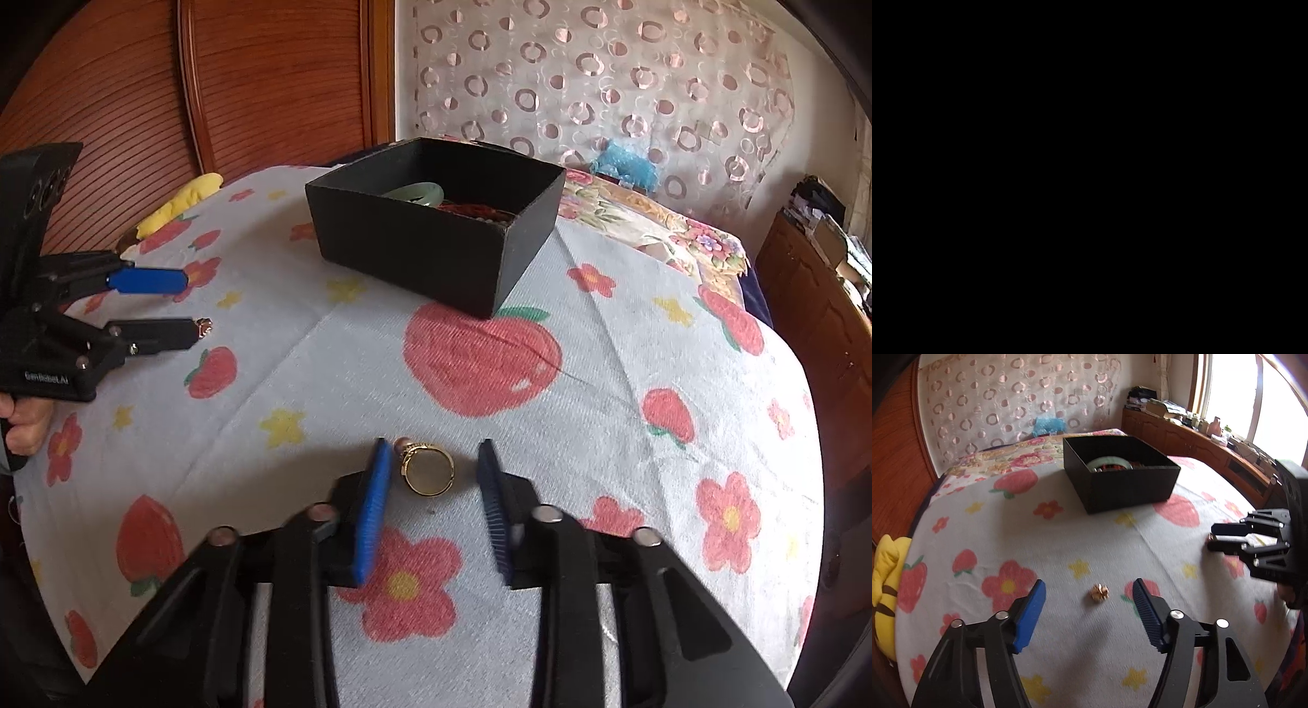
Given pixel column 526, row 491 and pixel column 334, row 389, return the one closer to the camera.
pixel column 526, row 491

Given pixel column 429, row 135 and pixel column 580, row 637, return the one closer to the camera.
pixel column 580, row 637

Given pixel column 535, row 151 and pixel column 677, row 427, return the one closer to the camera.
pixel column 677, row 427

